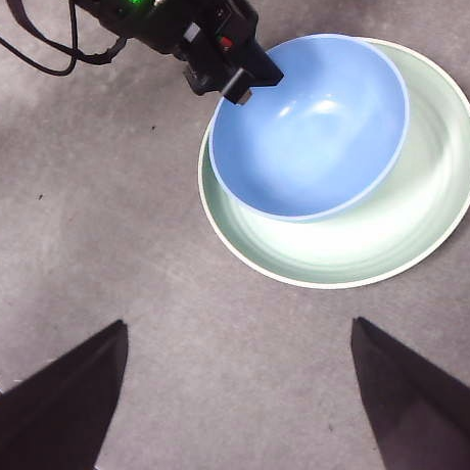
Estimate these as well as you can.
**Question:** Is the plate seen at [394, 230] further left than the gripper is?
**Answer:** Nope

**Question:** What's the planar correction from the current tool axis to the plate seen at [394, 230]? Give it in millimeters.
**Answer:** Shift 109 millimeters to the right and 50 millimeters down.

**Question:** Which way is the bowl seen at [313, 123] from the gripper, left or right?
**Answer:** The answer is right.

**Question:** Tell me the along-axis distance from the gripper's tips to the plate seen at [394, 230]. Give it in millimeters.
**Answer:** 196 millimeters or so.

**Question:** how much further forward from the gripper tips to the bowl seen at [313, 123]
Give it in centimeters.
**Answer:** About 27.1 centimeters, forward only.

